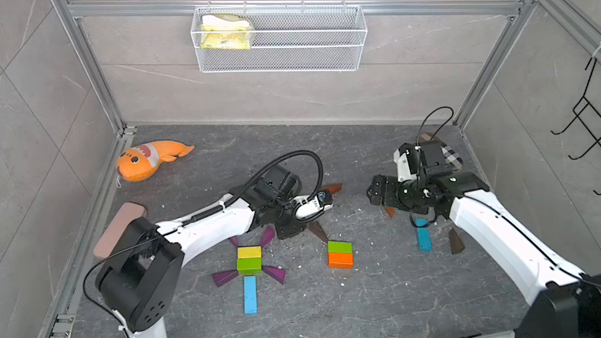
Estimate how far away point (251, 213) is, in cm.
62.4
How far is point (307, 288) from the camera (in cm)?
88.0
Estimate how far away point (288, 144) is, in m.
1.180
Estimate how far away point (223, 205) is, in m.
0.587
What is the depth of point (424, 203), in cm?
64.7
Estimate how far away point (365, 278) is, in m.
0.892
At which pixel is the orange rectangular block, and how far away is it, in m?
(338, 260), 0.897 m
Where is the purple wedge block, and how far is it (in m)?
(229, 274), 0.873 m
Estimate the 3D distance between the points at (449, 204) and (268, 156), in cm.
63.8
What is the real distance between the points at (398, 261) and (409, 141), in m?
0.443
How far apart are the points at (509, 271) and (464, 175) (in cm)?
17.1
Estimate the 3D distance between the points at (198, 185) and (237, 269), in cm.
30.5
